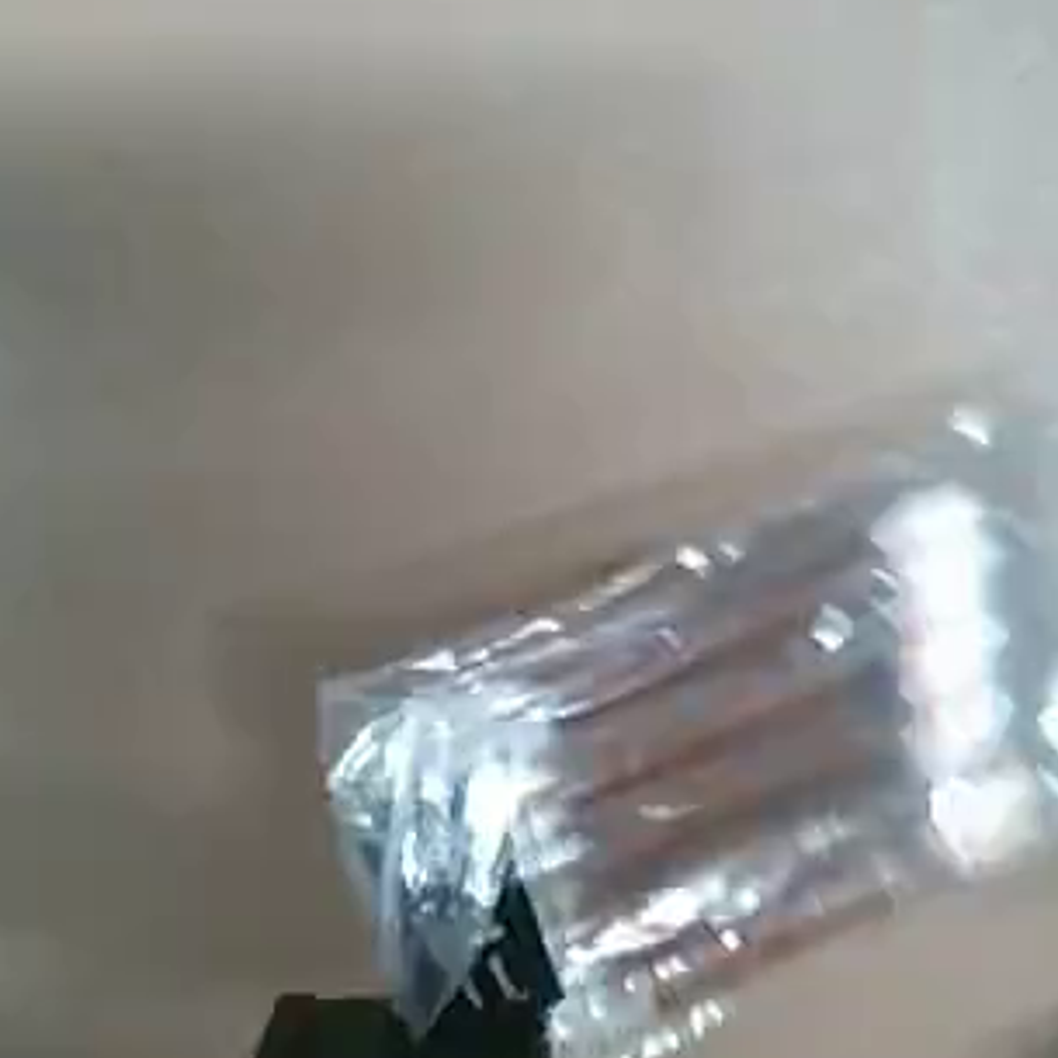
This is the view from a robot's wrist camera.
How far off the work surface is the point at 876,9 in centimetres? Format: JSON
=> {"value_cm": 0.0}
